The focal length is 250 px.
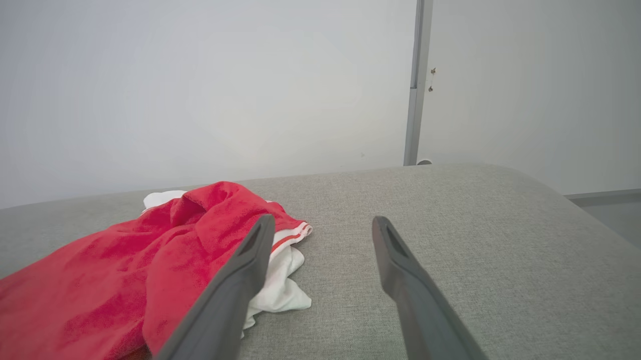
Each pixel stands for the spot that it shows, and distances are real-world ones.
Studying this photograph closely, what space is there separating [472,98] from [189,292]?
2.182 ft

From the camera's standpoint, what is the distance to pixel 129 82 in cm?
48.0

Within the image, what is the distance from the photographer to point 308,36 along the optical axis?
46.4 cm

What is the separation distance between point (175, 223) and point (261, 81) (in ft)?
1.15

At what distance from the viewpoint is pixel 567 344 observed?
0.528ft

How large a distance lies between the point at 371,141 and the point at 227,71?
1.108ft

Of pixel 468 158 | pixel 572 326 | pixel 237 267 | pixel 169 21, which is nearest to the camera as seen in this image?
pixel 237 267

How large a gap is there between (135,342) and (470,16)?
0.70m

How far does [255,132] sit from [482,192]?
0.44m

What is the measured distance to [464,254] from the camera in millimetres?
233

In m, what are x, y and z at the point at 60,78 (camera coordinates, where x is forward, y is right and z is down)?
(0.465, -0.519, -0.204)

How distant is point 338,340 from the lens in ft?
0.58

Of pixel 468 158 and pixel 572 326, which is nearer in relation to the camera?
pixel 572 326

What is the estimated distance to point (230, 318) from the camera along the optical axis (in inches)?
2.75

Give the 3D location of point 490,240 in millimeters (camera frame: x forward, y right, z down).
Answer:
(247, 172, 61)

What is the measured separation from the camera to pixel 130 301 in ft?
0.62

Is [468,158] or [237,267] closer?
[237,267]

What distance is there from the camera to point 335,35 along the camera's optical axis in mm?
465

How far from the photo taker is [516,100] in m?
0.58

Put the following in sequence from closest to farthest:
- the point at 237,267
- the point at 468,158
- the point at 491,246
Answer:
the point at 237,267, the point at 491,246, the point at 468,158

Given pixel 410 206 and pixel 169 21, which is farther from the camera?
pixel 169 21

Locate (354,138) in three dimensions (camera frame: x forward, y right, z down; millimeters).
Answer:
(563, 79, -95)
